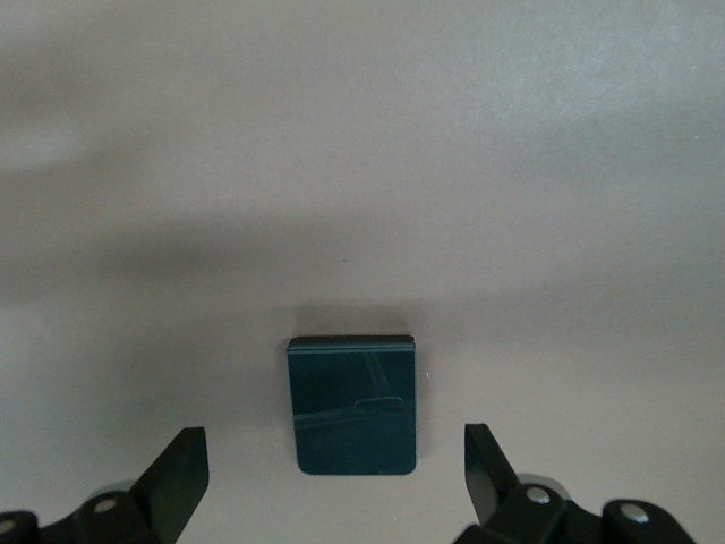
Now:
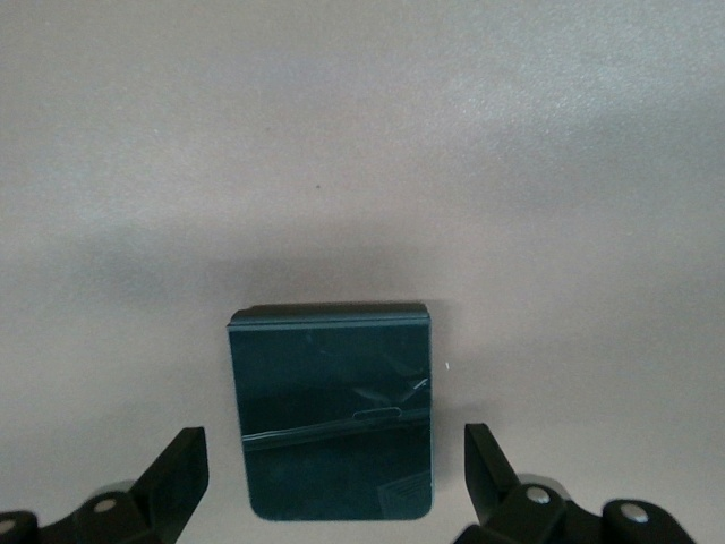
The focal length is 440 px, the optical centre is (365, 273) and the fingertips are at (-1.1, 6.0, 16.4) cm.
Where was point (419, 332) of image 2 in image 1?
[408, 356]
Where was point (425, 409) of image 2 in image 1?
[411, 403]
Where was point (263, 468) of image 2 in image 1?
[307, 440]
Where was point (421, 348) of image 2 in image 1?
[409, 366]
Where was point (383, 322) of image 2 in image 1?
[384, 349]
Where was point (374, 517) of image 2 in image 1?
[378, 473]
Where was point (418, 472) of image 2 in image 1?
[407, 444]
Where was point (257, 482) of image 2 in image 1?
[303, 448]
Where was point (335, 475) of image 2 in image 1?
[353, 445]
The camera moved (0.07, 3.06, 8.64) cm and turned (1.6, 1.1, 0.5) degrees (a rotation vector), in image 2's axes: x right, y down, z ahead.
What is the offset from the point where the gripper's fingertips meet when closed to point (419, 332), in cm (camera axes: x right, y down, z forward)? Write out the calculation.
In image 1: (408, 356)
Lens distortion: small
With the camera's turn undone = (408, 356) rotated by (-1.6, -1.1, -0.5) degrees = (400, 368)
Disparity in y = 368 − 332 = 36 px
Pixels from centre = 368 − 273 = 95 px
Depth = (focal length × move down − pixels from centre × move ahead) / disparity = (440 × 3.06 − 95 × 8.64) / 36 = (1346.4 − 820.8) / 36 = 525.6 / 36 = 14.6 cm
Right of the camera = (x − centre x) × depth / focal length = (419 − 365) × 14.6 / 440 = 1.8 cm
Down from the camera = (y − centre y) × depth / focal length = (332 − 273) × 14.6 / 440 = 2.0 cm
Offset = (right, down, depth) − fingertips = (1.8, 2.0, 14.6) − (-1.1, 6.0, 16.4) = (2.9, -4.0, -1.8) cm
If I closed now, would that point be between the fingertips? no
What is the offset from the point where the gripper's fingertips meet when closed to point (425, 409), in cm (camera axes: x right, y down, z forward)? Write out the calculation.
In image 1: (411, 403)
Lens distortion: small
With the camera's turn undone = (411, 403) rotated by (-1.6, -1.1, -0.5) degrees = (404, 416)
Disparity in x = 404 − 425 = -21 px
Pixels from centre = 404 − 365 = 39 px
Depth = (focal length × move right − pixels from centre × move ahead) / disparity = (440 × 0.07 − 39 × 8.64) / (-21) = (30.8 − 336.96) / (-21) = -306.16 / (-21) = 14.6 cm
Right of the camera = (x − centre x) × depth / focal length = (425 − 365) × 14.6 / 440 = 2.0 cm
Down from the camera = (y − centre y) × depth / focal length = (409 − 273) × 14.6 / 440 = 4.5 cm
Offset = (right, down, depth) − fingertips = (2.0, 4.5, 14.6) − (-1.1, 6.0, 16.4) = (3.1, -1.5, -1.8) cm
If I closed now, would that point be between the fingertips? maybe
